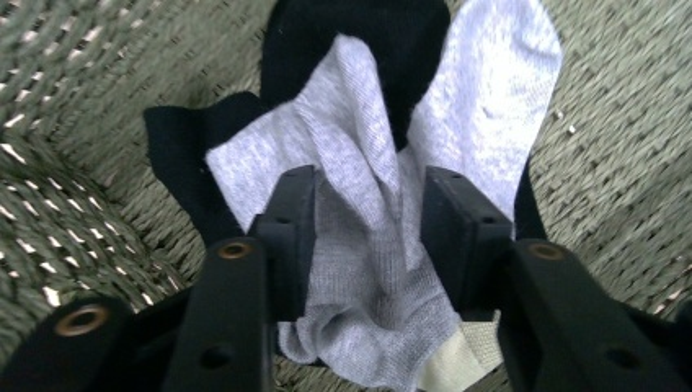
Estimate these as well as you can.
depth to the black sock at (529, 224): 149mm.
